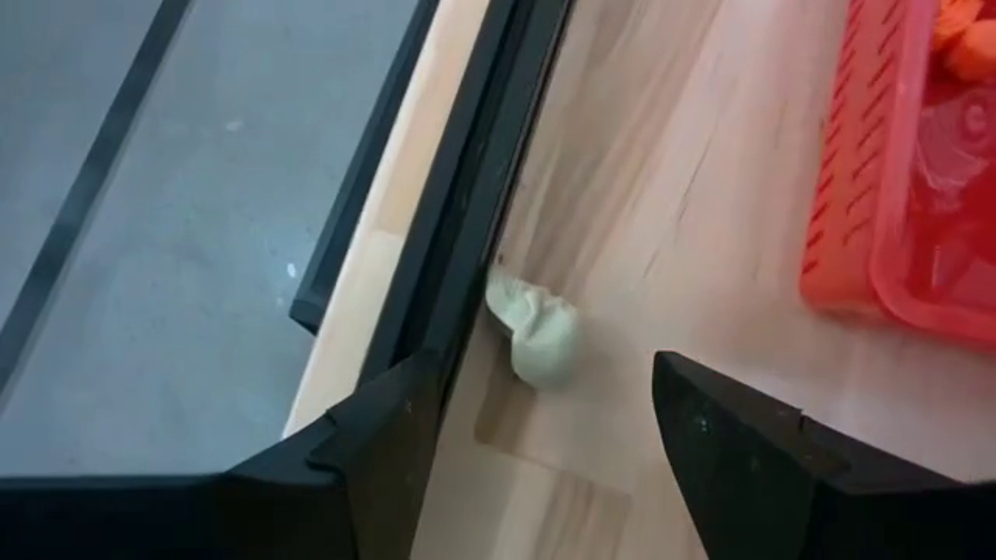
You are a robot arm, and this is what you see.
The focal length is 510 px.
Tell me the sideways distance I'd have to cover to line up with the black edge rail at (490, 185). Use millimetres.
left 13 mm
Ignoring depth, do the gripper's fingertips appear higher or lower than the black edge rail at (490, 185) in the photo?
lower
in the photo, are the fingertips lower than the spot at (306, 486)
no
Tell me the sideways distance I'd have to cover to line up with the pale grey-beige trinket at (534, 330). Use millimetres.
left 2 mm
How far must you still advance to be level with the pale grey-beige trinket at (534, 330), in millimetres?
roughly 18 mm
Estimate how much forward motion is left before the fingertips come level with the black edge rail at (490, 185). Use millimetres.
roughly 32 mm
